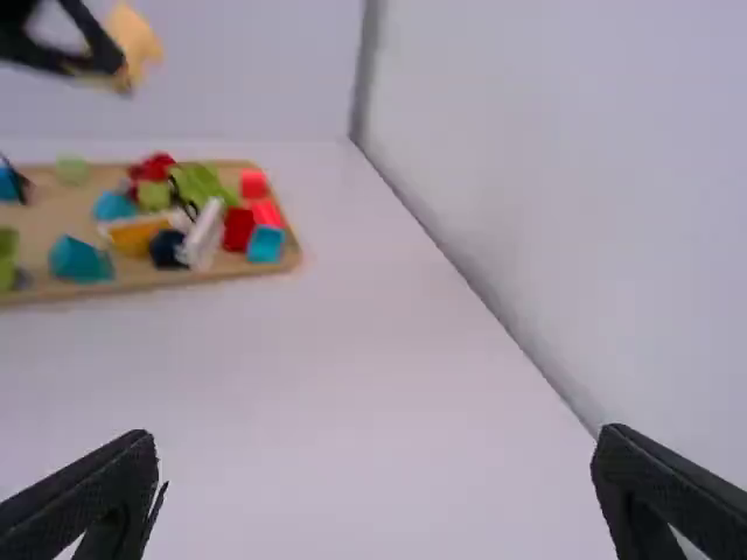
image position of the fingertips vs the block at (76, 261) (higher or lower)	Lower.
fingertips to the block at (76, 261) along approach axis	331 mm.
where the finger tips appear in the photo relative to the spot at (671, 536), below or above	Above.
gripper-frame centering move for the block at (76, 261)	Left by 289 mm and down by 97 mm.
